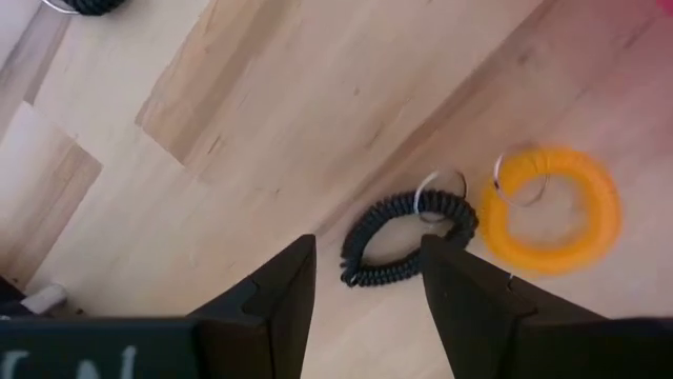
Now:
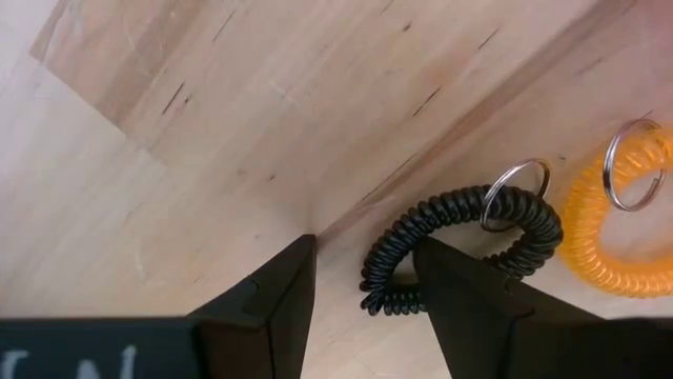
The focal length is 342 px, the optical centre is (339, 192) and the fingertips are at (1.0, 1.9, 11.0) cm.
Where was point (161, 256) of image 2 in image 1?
[205, 249]
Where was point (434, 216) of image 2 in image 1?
[386, 211]
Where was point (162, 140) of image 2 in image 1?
[208, 169]
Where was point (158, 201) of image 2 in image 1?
[204, 211]
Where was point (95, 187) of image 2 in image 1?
[164, 202]
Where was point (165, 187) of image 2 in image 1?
[209, 201]
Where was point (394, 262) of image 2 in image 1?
[362, 246]
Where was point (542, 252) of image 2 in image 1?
[466, 237]
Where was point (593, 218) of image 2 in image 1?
[499, 213]
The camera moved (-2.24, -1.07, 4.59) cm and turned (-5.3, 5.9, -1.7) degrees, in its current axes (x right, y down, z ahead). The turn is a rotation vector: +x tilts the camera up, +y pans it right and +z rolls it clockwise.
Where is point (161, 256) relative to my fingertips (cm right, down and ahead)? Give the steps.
In image 1: (205, 249)
Lens distortion: small
With the camera's turn undone = (205, 249) rotated by (5.3, -5.9, 1.7) degrees = (163, 214)
Parallax in y = 214 - 256 = -42 px
Pixels from centre = 214 - 192 = 22 px
Depth = (focal length * move down - pixels from centre * move ahead) / parallax = (342 * (-1.07) - 22 * 4.59) / (-42) = (-365.94 - 100.98) / (-42) = -466.92 / (-42) = 11.1 cm
Right of the camera = (x - centre x) * depth / focal length = (161 - 339) * 11.1 / 342 = -5.8 cm
Down from the camera = (y - centre y) * depth / focal length = (256 - 192) * 11.1 / 342 = 2.1 cm
Offset = (right, down, depth) - fingertips = (-5.8, 2.1, 11.1) - (1.0, 1.9, 11.0) = (-6.8, 0.2, 0.1) cm
If I closed now, would that point be between the fingertips? no
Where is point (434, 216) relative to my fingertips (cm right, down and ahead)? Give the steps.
In image 1: (386, 211)
Lens distortion: small
With the camera's turn undone = (386, 211) rotated by (5.3, -5.9, 1.7) degrees = (350, 180)
Parallax in x = 350 - 434 = -84 px
Pixels from centre = 350 - 339 = 11 px
Depth = (focal length * move right - pixels from centre * move ahead) / parallax = (342 * (-2.24) - 11 * 4.59) / (-84) = (-766.08 - 50.49) / (-84) = -816.57 / (-84) = 9.7 cm
Right of the camera = (x - centre x) * depth / focal length = (434 - 339) * 9.7 / 342 = 2.7 cm
Down from the camera = (y - centre y) * depth / focal length = (216 - 192) * 9.7 / 342 = 0.7 cm
Offset = (right, down, depth) - fingertips = (2.7, 0.7, 9.7) - (1.0, 1.9, 11.0) = (1.7, -1.2, -1.3) cm
If I closed now, would that point be between the fingertips? maybe
